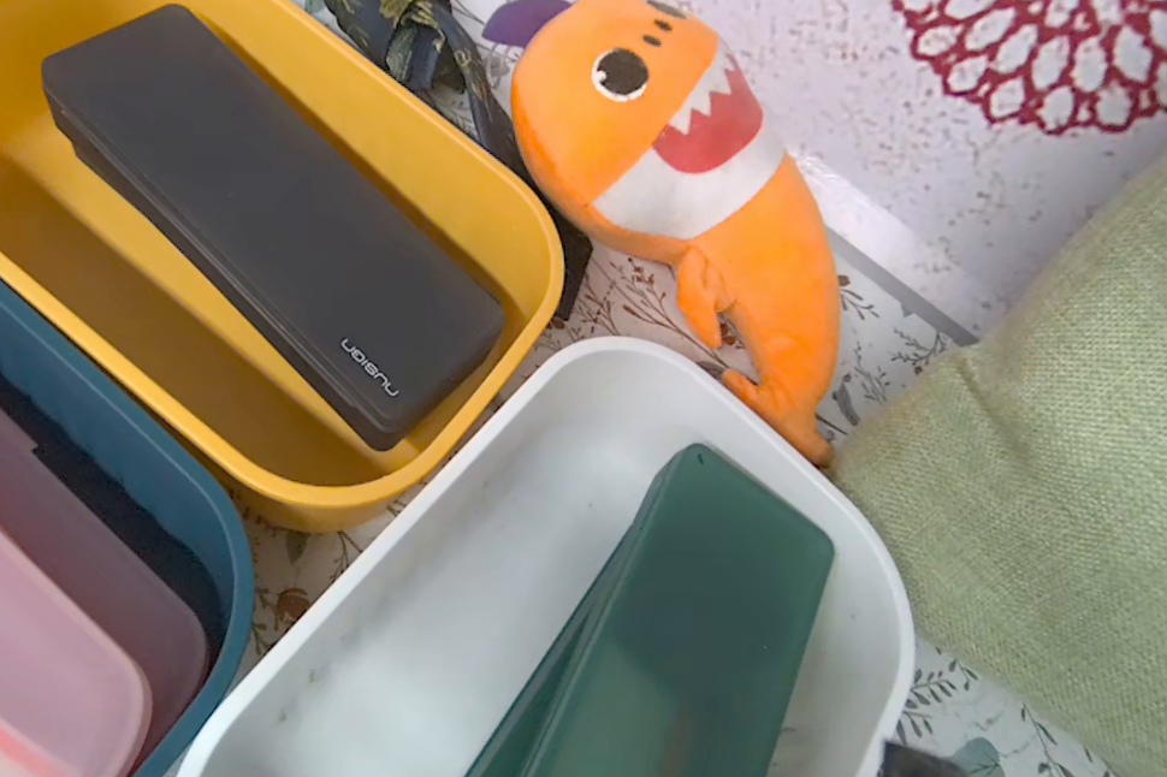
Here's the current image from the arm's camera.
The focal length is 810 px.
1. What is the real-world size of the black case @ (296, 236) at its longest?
Approximately 199 mm.
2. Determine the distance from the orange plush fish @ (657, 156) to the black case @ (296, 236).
Approximately 158 mm.
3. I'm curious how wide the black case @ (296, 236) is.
Approximately 74 mm.
